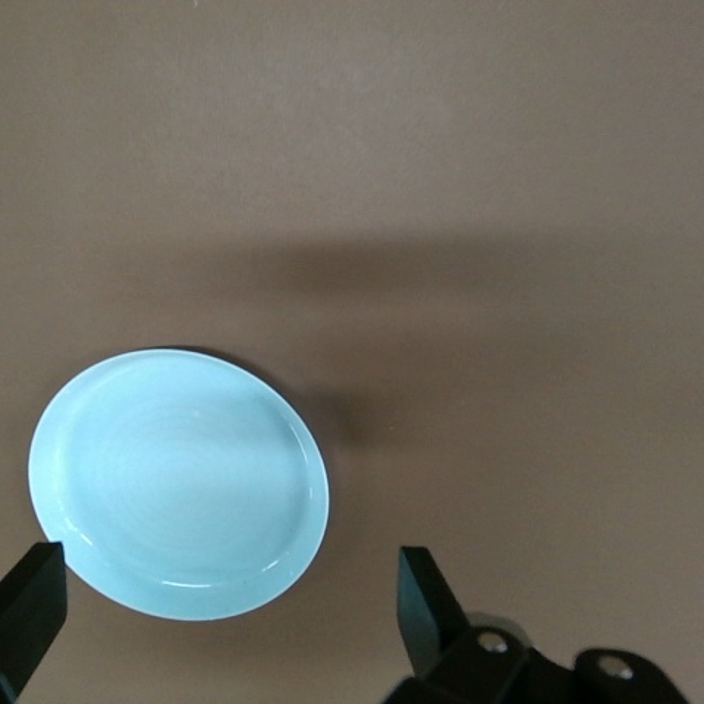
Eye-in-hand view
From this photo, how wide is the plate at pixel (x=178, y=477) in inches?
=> 7.3
